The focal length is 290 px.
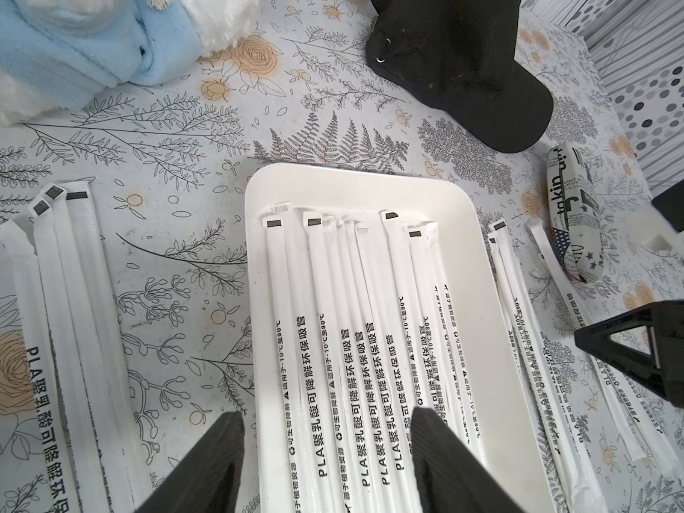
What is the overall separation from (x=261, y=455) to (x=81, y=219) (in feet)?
0.55

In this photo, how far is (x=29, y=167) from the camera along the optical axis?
6.30 inches

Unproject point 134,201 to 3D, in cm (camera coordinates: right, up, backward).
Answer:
(-13.4, 3.4, -17.9)

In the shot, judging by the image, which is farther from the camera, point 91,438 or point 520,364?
point 520,364

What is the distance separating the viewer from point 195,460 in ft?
0.22

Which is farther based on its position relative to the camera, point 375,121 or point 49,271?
point 375,121

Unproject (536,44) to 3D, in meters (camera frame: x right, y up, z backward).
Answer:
(0.308, 0.317, -0.485)

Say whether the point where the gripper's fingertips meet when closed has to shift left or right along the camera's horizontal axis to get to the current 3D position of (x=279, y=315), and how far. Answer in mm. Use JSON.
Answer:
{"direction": "left", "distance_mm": 35}

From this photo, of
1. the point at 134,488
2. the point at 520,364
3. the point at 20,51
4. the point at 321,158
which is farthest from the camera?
the point at 520,364

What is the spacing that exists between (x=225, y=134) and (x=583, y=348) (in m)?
0.36

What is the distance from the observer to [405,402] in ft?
0.68

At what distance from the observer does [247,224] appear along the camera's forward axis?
7.28 inches

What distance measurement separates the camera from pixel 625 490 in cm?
28.4

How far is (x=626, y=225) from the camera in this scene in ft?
1.42

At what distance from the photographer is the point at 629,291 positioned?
384 mm

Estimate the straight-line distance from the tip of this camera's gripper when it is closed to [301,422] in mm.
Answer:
97

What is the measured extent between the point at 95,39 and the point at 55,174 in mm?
81

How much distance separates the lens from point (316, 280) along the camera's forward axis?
20.7 cm

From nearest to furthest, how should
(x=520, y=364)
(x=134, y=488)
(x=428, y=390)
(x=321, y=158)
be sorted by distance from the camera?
(x=134, y=488), (x=428, y=390), (x=321, y=158), (x=520, y=364)

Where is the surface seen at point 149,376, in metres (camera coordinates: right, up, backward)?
(-0.109, -0.064, -0.156)

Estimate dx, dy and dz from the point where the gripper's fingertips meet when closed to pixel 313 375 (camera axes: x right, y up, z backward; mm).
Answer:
(-12, -22, -93)

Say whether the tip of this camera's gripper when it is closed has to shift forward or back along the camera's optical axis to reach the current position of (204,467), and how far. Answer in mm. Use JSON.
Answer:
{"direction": "back", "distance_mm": 29}

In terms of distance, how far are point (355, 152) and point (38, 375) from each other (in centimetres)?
25.6

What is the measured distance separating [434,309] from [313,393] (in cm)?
11.7

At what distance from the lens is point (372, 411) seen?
19.5 cm

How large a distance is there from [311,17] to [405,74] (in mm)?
109

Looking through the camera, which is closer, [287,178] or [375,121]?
[287,178]
